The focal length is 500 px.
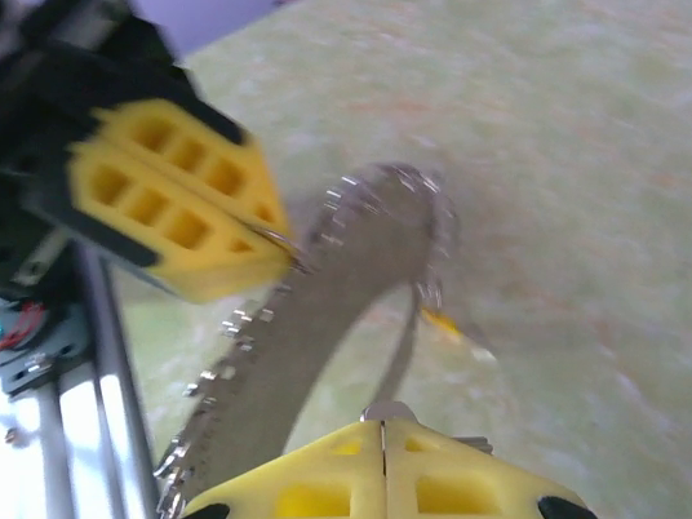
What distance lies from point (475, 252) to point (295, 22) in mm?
372

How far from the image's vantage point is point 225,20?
656 mm

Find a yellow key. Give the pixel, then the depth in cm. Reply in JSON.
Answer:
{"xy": [455, 332], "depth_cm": 30.9}

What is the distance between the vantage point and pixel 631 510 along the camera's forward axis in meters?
0.235

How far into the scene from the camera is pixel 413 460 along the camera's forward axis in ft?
0.244

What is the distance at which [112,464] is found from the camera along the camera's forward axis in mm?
324

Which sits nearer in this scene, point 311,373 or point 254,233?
point 254,233

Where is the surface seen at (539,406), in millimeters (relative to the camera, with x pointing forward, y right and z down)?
(272, 106, 81)

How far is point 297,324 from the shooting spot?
0.165m

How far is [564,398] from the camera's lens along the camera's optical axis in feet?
0.889

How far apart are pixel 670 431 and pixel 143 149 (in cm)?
27.3

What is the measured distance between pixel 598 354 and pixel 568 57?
0.271 meters

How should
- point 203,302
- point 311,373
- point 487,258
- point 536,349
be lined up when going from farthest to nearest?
point 487,258 > point 536,349 > point 311,373 > point 203,302

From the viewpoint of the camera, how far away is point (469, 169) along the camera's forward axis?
377 millimetres

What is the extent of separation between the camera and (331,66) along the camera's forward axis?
1.624ft

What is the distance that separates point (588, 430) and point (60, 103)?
10.73 inches

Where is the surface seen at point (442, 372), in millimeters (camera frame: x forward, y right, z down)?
(297, 57, 67)

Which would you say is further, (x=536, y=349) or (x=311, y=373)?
(x=536, y=349)
